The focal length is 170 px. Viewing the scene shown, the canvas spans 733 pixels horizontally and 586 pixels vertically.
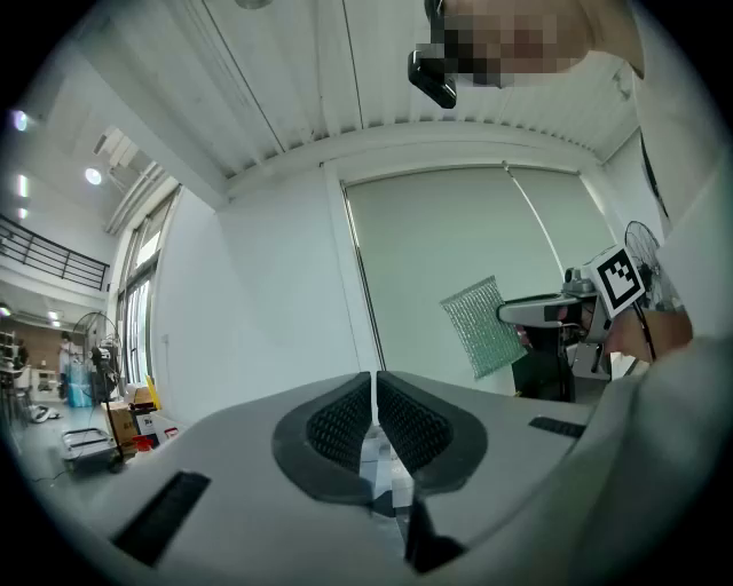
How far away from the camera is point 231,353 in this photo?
98.6 centimetres

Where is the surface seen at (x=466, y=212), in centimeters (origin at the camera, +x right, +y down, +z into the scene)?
(81.1, -64.3, 124.1)

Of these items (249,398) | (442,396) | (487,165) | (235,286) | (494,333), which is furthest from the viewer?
(487,165)

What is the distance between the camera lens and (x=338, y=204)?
3.728 feet

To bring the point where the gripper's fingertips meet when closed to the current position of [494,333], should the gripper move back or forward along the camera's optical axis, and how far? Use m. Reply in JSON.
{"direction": "forward", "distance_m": 0.105}

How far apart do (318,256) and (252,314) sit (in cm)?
59.7

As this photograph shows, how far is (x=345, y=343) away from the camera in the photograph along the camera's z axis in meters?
0.933

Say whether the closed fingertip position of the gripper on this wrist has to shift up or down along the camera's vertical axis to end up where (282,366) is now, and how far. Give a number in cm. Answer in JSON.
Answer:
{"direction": "down", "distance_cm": 41.2}

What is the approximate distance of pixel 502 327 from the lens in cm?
21.0

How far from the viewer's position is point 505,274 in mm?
1129

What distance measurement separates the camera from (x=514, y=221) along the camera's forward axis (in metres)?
1.192

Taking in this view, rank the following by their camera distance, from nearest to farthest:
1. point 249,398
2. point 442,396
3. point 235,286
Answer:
point 442,396, point 249,398, point 235,286

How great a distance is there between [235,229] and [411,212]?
1.472 metres

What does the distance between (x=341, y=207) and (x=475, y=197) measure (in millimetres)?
1151

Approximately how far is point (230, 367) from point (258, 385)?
0.268 meters

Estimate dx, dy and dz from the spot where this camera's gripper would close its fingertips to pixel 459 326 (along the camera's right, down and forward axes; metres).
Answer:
(0.131, 0.002, 0.132)

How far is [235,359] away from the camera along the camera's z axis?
97.3cm

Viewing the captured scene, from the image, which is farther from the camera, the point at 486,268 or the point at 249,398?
the point at 486,268

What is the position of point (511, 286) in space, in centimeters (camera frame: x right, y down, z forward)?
(110.2, -2.7, 110.8)

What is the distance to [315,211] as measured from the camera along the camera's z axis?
3.801ft

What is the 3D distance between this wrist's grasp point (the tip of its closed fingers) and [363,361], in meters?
0.847

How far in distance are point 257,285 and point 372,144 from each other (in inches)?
55.73

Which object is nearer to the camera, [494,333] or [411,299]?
[494,333]

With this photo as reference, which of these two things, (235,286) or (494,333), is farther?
(235,286)

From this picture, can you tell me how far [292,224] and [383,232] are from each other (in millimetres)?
673

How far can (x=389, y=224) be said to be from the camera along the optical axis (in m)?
1.281

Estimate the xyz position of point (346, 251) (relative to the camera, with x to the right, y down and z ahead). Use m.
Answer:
(-0.133, -0.241, 1.047)
